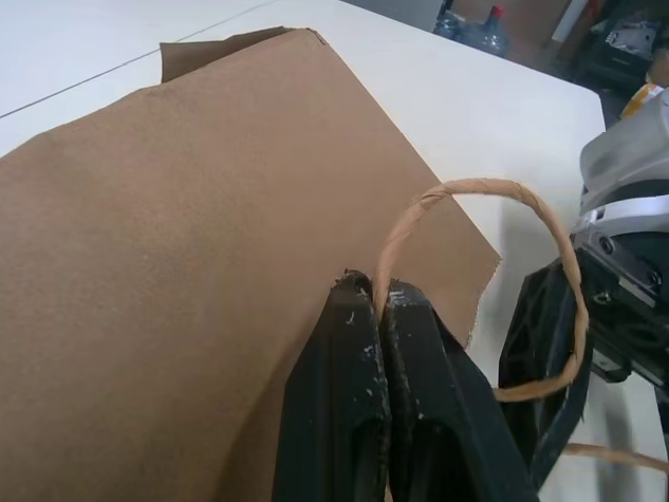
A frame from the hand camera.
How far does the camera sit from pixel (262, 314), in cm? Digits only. 9.5
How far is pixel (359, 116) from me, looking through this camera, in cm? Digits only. 14.4
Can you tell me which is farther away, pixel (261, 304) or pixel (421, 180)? pixel (421, 180)
